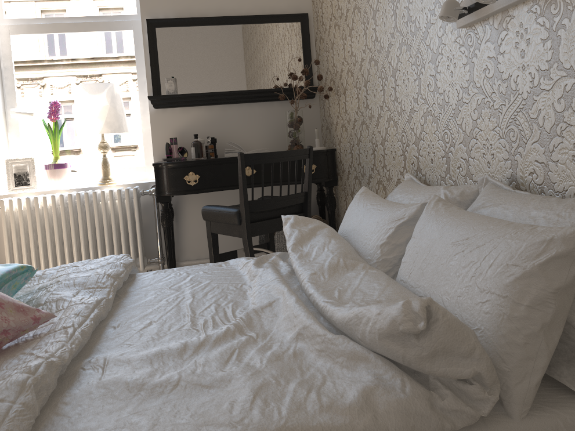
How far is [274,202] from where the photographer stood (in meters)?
2.50

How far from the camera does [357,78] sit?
2.57m

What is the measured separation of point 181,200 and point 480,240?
2.59 m

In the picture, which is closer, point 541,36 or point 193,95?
point 541,36

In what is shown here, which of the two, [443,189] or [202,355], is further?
[443,189]

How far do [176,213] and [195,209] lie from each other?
13 centimetres

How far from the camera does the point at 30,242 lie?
3084 mm

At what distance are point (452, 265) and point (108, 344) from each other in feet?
2.49

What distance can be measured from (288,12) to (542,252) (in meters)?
2.85

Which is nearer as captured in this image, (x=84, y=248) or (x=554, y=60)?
(x=554, y=60)

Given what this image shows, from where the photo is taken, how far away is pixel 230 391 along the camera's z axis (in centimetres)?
89

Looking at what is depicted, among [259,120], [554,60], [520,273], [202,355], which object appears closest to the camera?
[520,273]

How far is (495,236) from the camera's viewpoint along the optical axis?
3.17 feet

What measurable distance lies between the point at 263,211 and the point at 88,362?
1.54 m

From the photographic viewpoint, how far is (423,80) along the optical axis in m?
1.83

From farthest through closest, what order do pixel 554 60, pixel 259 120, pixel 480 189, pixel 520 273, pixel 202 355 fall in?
pixel 259 120, pixel 480 189, pixel 554 60, pixel 202 355, pixel 520 273

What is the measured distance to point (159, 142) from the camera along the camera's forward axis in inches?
129

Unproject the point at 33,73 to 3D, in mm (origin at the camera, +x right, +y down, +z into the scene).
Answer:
(-1694, -941, 3333)

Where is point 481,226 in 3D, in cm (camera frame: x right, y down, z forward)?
(39, 2, 103)

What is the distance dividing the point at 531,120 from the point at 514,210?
0.95 feet

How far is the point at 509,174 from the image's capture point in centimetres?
139

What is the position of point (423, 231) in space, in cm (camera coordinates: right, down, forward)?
(32, 4, 122)

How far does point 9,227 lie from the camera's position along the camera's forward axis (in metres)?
3.10
